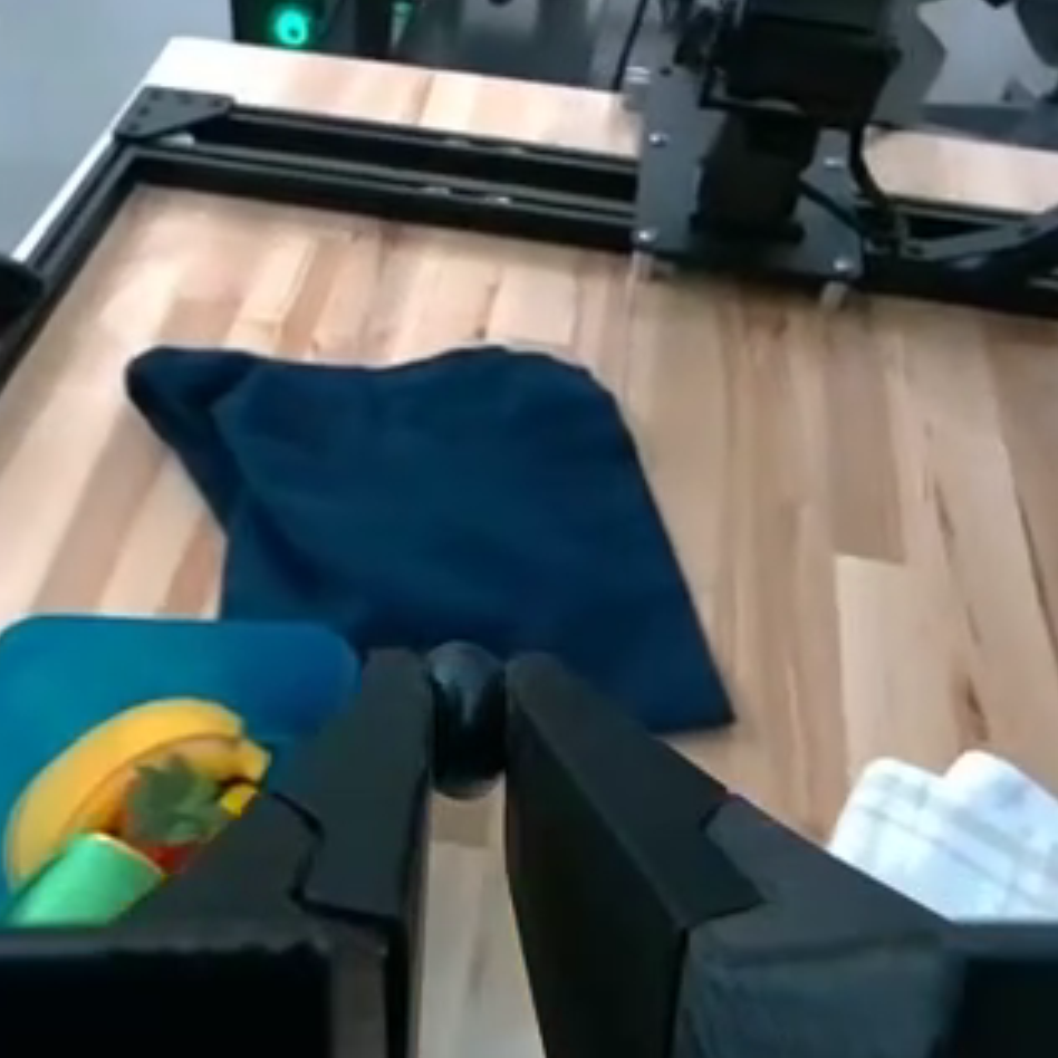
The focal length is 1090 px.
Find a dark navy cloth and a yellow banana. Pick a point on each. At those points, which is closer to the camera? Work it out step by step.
Dark navy cloth: pixel (423, 490), depth ≈ 50.1 cm
Yellow banana: pixel (179, 728), depth ≈ 39.2 cm
Comparison: 39.2 < 50.1
Closer: yellow banana
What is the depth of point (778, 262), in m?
0.60
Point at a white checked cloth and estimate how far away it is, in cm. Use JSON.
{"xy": [959, 835], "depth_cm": 37.9}
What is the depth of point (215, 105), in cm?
70.0
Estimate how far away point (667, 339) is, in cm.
58.9
